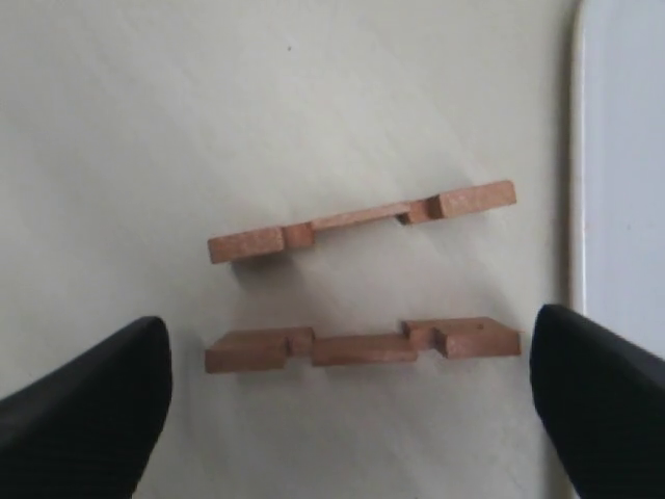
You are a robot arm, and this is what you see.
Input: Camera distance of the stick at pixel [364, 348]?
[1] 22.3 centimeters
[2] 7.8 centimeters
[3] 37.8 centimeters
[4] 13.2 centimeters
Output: 4
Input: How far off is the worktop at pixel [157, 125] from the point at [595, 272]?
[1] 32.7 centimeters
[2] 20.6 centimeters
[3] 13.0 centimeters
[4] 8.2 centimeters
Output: 3
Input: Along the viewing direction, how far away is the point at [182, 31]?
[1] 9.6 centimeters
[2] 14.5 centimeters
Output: 2
